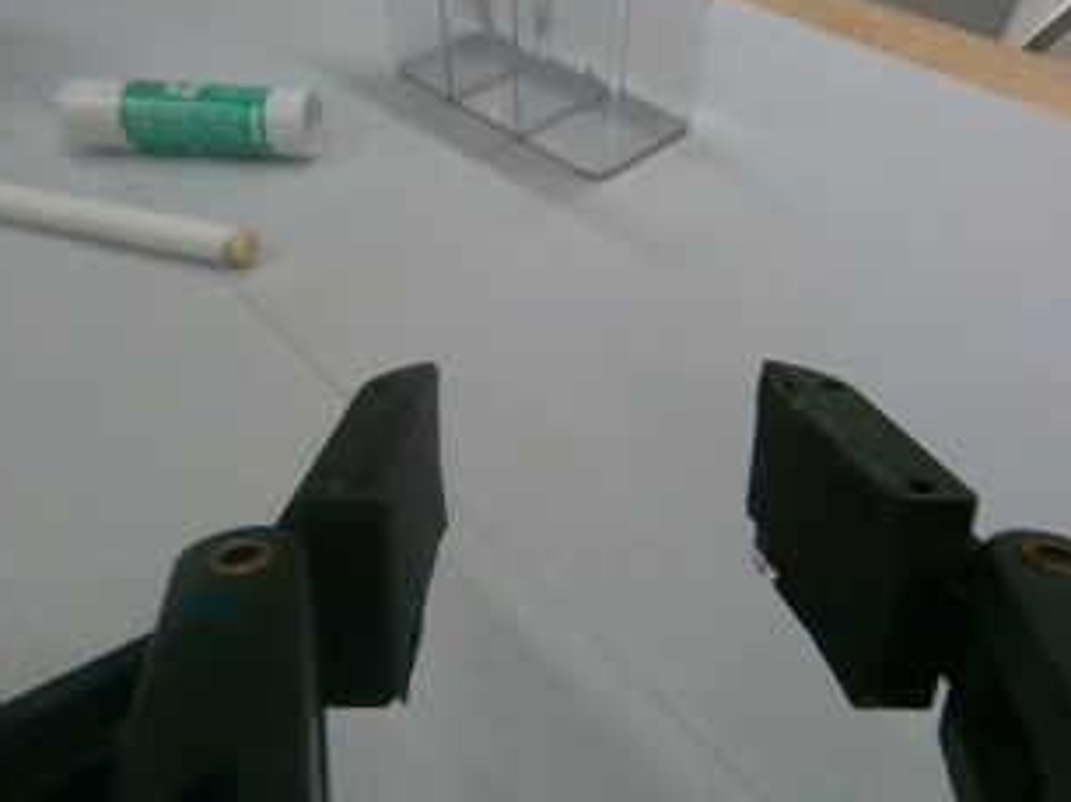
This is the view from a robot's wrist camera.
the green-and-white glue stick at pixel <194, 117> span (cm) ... 10.0
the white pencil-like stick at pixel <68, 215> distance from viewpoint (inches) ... 10.2
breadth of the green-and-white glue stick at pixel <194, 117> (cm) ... 2.5
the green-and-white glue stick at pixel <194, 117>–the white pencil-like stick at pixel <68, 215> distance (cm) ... 5.7
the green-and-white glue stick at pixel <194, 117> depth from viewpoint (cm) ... 28.0
